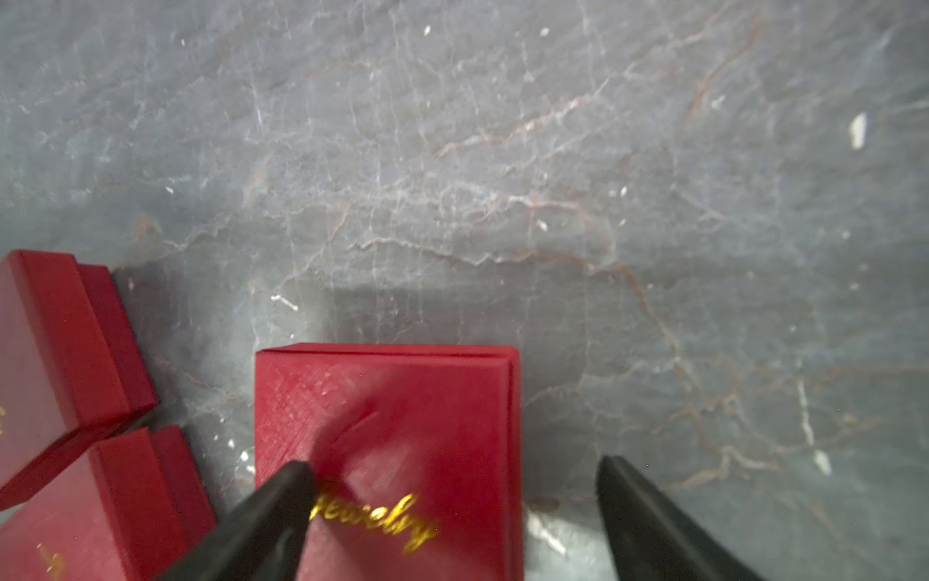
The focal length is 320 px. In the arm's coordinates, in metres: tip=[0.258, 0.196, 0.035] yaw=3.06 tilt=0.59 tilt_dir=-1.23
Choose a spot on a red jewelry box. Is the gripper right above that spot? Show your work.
Red jewelry box: pixel (402, 403)
Going straight down, the gripper lands at: (457, 474)
Error right in the picture ≈ -0.013 m
Error up in the picture ≈ 0.021 m
Picture right, in the arm's axes = (cos(yaw), sin(yaw)) = (cos(3.06), sin(3.06)) = (-0.997, 0.082)
Picture up, in the arm's axes = (-sin(yaw), cos(yaw)) = (-0.082, -0.997)
Move = error right × picture right + error up × picture up = -0.013 × (-0.997, 0.082) + 0.021 × (-0.082, -0.997) = (0.011, -0.022) m
Target = tip + move = (0.258, 0.196) + (0.011, -0.022) = (0.269, 0.174) m
Distance to move = √(0.011² + (-0.022)²) = 0.025 m
Lined up (within 0.02 m)? 0.025 ≥ 0.02, so no
